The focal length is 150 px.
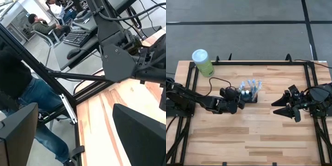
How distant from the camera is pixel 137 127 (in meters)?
0.08

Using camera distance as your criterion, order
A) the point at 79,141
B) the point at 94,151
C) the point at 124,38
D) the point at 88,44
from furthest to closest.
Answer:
the point at 88,44 → the point at 79,141 → the point at 94,151 → the point at 124,38

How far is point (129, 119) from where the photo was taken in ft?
0.29

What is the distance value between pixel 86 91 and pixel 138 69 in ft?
1.53

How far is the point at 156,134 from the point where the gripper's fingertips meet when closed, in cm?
5.5

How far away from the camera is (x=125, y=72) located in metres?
0.30

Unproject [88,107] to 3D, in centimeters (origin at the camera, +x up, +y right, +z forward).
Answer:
(-11.4, 2.2, 71.9)

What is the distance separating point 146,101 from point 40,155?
178.7cm

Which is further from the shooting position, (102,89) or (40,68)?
(102,89)

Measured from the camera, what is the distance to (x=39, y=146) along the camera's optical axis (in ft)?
6.64

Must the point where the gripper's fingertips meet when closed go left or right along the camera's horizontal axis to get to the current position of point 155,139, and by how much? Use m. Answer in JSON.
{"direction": "right", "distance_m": 0.037}

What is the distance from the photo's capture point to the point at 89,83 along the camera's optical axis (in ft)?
2.73

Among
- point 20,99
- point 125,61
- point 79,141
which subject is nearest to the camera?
point 125,61

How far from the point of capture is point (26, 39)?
4.48 metres

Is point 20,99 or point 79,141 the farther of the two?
point 20,99

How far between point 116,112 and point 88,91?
0.68m

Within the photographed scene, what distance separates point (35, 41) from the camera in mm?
4668

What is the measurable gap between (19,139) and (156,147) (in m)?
0.06

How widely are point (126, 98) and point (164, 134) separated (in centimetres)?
57.2

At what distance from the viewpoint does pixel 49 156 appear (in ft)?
5.87

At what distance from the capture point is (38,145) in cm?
204.6

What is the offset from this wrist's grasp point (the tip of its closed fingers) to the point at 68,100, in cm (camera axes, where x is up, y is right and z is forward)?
(-7.1, -7.0, 65.0)

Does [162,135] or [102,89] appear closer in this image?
[162,135]

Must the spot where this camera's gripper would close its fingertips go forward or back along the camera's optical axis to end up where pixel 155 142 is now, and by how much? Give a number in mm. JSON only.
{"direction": "back", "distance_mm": 39}

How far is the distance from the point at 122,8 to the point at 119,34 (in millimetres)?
738

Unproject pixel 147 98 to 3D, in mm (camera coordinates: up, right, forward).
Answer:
(-56, 224, 566)

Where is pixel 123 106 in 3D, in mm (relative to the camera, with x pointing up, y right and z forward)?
(-16, 26, 103)
